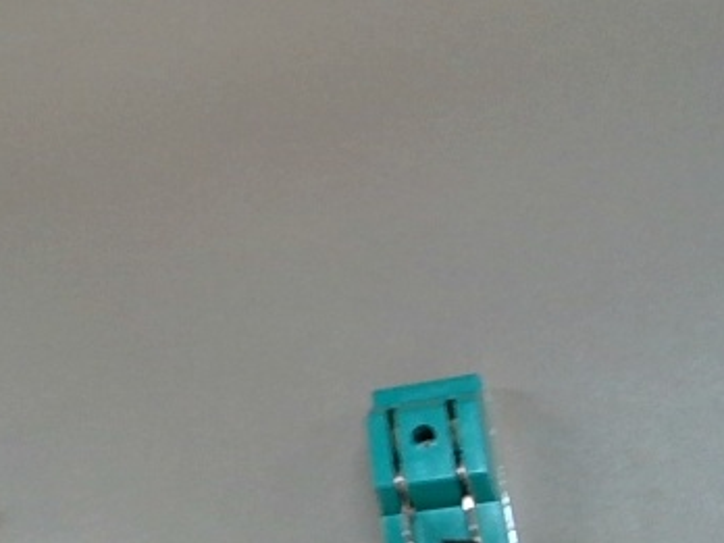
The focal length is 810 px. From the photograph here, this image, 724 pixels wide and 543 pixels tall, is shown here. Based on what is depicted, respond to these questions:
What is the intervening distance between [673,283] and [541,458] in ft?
0.295

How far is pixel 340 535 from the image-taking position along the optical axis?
1.079 feet

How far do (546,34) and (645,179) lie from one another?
9.6cm

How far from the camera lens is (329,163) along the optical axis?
41.1cm

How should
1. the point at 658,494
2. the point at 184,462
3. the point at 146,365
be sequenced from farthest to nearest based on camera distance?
the point at 146,365 → the point at 184,462 → the point at 658,494

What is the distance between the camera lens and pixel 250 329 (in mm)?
380

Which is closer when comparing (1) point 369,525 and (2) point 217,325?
(1) point 369,525

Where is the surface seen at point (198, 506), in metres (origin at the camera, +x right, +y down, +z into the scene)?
(-0.072, 0.104, 0.348)

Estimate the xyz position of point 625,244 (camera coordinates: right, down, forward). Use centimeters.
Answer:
(11.0, -1.1, 35.5)

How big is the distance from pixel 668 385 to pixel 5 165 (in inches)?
14.93

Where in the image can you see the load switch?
(431, 541)

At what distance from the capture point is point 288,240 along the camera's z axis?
396mm

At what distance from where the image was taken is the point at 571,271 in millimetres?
356

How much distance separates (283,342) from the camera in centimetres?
37.3

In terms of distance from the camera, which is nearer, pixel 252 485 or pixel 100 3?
pixel 252 485

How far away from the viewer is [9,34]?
0.520 meters

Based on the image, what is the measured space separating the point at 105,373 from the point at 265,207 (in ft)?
0.381

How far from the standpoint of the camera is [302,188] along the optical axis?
407 millimetres
